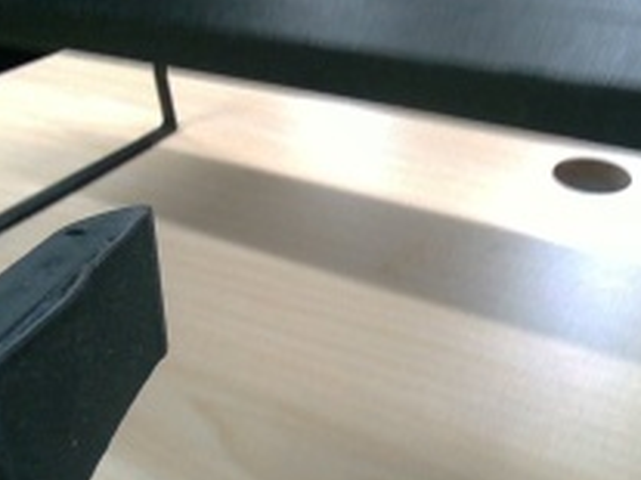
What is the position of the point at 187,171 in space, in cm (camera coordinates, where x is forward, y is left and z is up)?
(40.3, 7.7, 4.1)

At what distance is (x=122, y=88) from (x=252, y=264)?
10.51 inches

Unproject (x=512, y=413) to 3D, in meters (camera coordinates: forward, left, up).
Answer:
(0.237, -0.068, -0.061)

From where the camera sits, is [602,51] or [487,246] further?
[487,246]

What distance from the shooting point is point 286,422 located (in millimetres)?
242

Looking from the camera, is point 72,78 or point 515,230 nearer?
point 515,230

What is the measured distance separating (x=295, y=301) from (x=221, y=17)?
0.15 m

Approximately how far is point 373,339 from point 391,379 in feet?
0.07

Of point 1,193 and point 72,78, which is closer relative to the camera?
point 1,193

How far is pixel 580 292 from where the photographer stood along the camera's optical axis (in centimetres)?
28.5

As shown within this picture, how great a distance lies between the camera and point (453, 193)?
36.2 cm

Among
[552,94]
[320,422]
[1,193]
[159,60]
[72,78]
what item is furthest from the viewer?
[72,78]

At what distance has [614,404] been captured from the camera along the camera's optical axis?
23.5cm

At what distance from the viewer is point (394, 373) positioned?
258 mm

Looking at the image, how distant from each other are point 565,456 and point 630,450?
0.02 metres

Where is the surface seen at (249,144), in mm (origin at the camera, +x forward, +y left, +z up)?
(429, 44, 61)

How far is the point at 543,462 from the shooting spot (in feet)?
0.72

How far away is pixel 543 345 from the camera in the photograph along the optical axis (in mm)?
262

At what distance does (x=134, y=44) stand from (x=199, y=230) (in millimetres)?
178

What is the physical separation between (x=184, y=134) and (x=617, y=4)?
330mm

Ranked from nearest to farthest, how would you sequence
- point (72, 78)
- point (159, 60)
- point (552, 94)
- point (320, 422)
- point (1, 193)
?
point (552, 94) < point (159, 60) < point (320, 422) < point (1, 193) < point (72, 78)

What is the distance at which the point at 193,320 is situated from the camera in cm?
29.3

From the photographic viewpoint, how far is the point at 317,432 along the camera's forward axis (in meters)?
0.24
